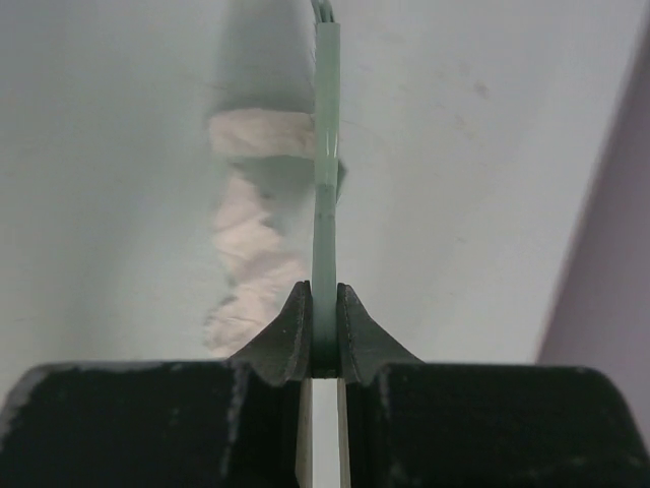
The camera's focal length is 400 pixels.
Looking through the camera, the spot at pixel 572,29 is about 354 mm away.
Looking through the camera, the spot at pixel 325,122 is about 159 mm away.
Looking through the camera, the spot at pixel 295,138 is about 273 mm away.
Looking through the camera, the spot at pixel 294,355 is about 83 mm away.
